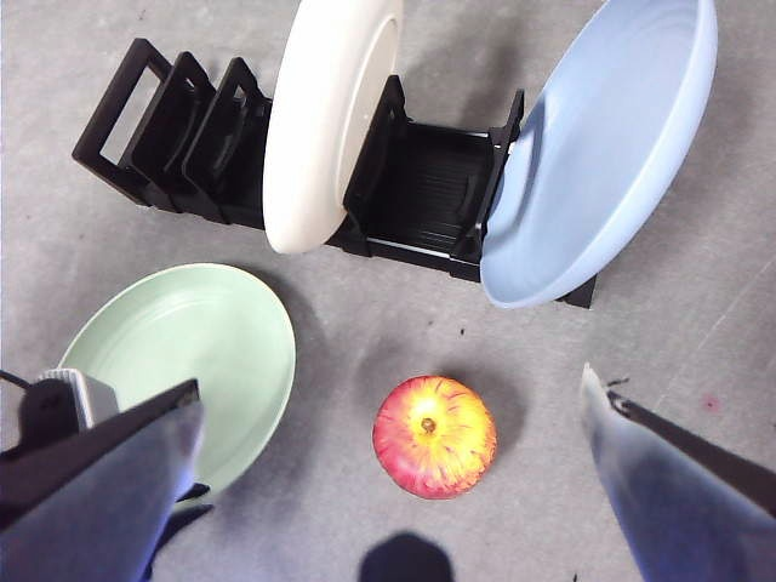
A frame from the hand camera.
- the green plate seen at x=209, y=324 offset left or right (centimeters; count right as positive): -15
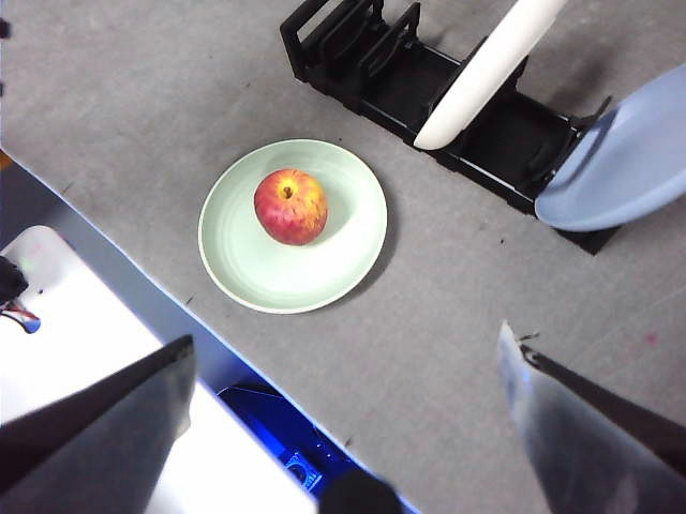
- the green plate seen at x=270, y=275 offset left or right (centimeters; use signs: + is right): -8
